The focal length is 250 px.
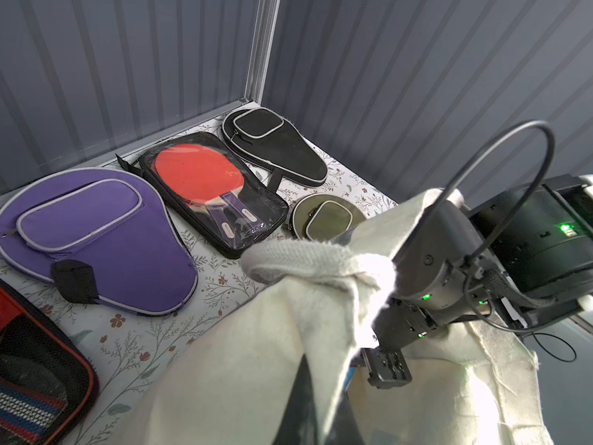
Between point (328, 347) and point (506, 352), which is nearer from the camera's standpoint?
point (328, 347)

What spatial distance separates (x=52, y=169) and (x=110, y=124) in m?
0.12

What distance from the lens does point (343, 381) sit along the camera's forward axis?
0.237ft

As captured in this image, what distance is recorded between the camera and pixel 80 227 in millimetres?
395

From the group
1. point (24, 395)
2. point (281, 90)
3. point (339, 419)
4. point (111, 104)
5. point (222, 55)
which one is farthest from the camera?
point (281, 90)

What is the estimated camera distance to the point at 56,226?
1.266ft

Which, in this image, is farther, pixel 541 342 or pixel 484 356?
pixel 541 342

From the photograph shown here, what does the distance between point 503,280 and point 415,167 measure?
1.888ft

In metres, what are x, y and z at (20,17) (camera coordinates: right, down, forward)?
(-0.328, -0.230, 0.330)

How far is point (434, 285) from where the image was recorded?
153 millimetres

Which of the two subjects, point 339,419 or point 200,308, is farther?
point 200,308

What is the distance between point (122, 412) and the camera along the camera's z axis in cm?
31.4

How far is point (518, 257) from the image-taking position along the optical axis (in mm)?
173

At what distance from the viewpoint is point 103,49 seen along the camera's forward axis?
0.42m

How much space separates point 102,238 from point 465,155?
752 millimetres

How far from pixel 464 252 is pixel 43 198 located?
0.54 m

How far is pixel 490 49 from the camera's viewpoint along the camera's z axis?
469 millimetres

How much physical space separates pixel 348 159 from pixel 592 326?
0.84 metres

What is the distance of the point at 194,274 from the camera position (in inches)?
16.15

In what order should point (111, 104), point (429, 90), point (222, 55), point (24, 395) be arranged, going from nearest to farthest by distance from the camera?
point (24, 395), point (111, 104), point (429, 90), point (222, 55)

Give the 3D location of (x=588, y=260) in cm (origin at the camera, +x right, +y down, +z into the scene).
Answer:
(18.7, 2.3, 14.6)

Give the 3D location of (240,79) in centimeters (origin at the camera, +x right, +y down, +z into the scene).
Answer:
(-15.3, -37.6, 72.6)

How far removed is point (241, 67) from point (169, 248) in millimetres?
520
